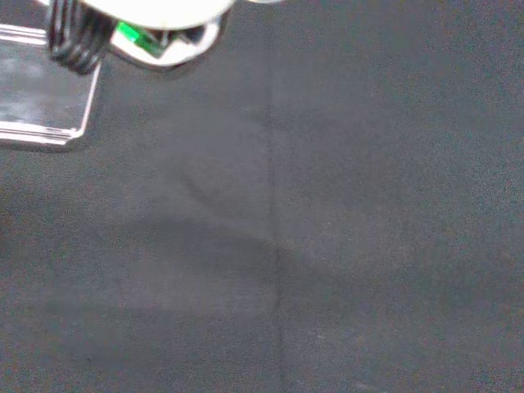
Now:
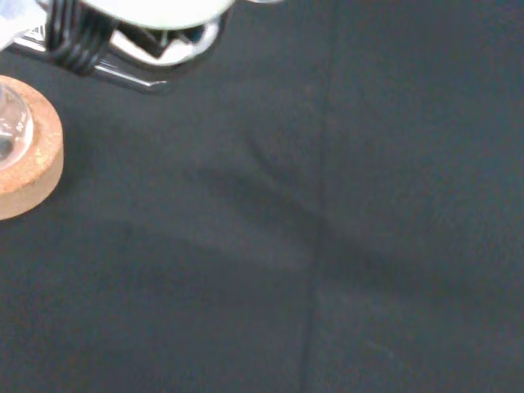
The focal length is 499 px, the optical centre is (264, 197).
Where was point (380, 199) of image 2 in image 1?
[344, 212]
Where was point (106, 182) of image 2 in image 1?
[20, 261]
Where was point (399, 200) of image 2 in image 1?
[367, 208]
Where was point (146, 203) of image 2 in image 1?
[70, 274]
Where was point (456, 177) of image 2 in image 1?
[429, 169]
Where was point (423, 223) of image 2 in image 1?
[399, 228]
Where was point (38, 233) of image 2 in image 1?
out of view
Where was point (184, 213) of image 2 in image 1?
[116, 276]
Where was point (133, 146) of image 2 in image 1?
[50, 213]
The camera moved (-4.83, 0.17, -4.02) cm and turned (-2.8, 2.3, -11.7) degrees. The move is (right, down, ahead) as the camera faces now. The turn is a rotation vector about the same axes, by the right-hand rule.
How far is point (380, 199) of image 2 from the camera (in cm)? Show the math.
In image 1: (344, 212)
Lens distortion: small
Without the rotation = (344, 212) rotated by (2.8, -2.3, 11.7) degrees = (321, 202)
Parallax in x = 321 - 380 = -59 px
Pixels from centre = 321 - 264 = 57 px
Depth = (focal length · move right - pixels from centre · move ahead) / parallax = (499 · (-4.83) - 57 · (-4.02)) / (-59) = (-2410.17 - (-229.14)) / (-59) = -2181.03 / (-59) = 37.0 cm
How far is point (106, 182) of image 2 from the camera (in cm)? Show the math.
In image 1: (20, 261)
Lens distortion: small
Without the rotation = (20, 261) rotated by (2.8, -2.3, 11.7) degrees = (-10, 184)
Parallax in x = -10 - 106 = -116 px
Pixels from centre = -10 - 264 = -274 px
Depth = (focal length · move right - pixels from centre · move ahead) / parallax = (499 · (-4.83) - (-274) · (-4.02)) / (-116) = (-2410.17 - 1101.48) / (-116) = -3511.65 / (-116) = 30.3 cm
